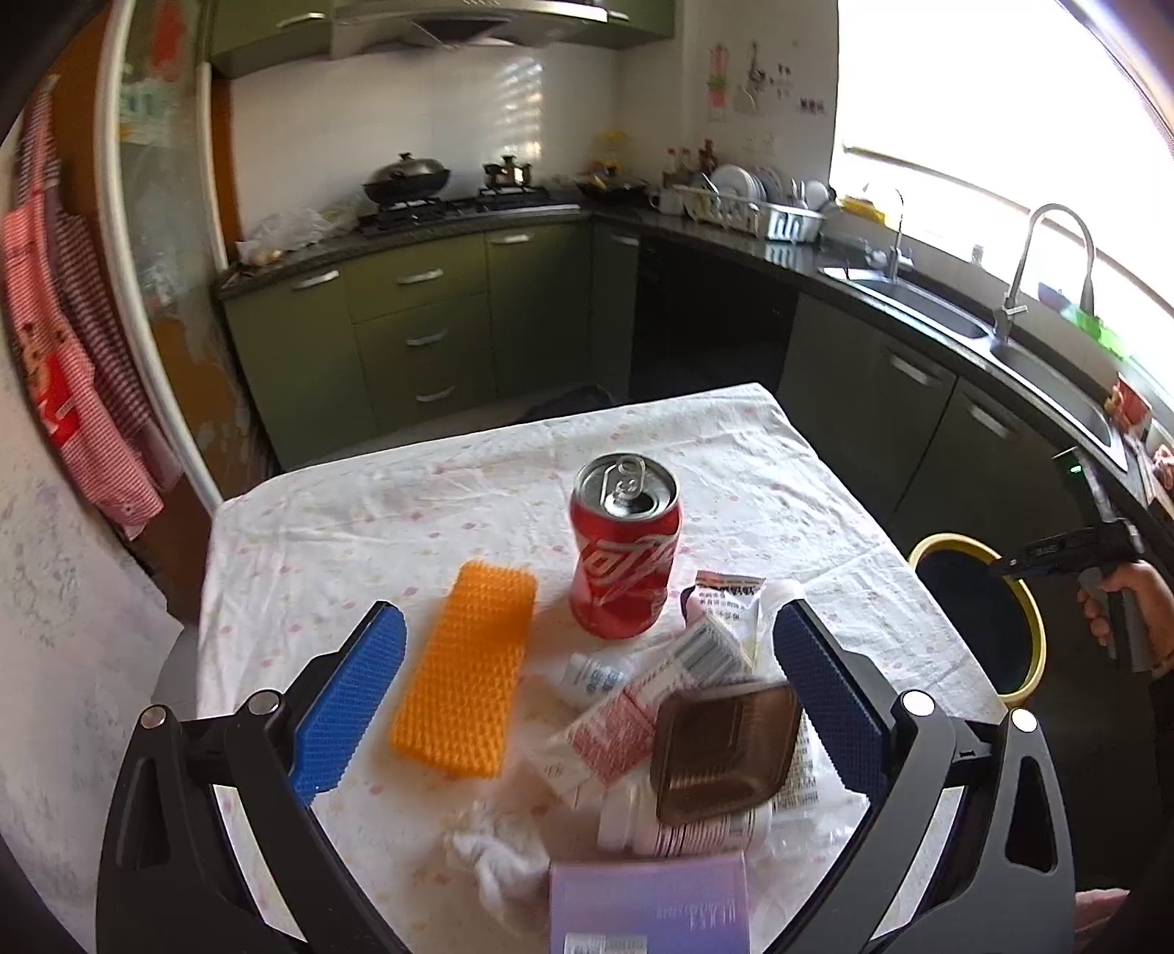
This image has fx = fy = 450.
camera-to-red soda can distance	230 mm
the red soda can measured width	52 mm
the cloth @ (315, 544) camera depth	332 mm
